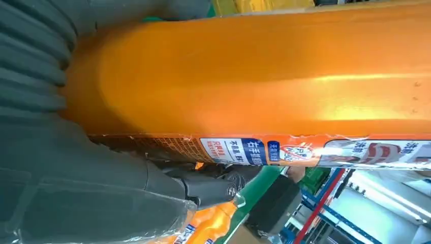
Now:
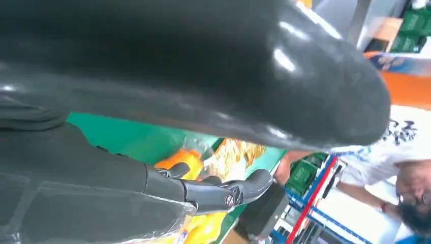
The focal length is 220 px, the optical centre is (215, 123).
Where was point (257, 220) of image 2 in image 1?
[268, 217]
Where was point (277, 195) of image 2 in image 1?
[290, 192]
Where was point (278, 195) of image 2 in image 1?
[292, 192]
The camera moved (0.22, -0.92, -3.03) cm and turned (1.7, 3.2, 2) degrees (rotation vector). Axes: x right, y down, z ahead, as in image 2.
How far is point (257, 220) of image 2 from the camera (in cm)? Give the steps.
Match in image 1: (268, 217)
Lens distortion: small
With the camera's turn undone = (268, 217) rotated by (-1.7, -3.2, -2) degrees = (259, 222)
Shift in x = 259 - 257 = 2 px, too small to triangulate
Depth ~ 81.5 cm
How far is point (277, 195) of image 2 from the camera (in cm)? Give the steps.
Match in image 1: (290, 192)
Lens distortion: small
With the camera's turn undone = (290, 192) rotated by (-1.7, -3.2, -2) degrees = (280, 196)
Shift in x = 280 - 277 = 3 px, too small to triangulate
Depth ~ 83.7 cm
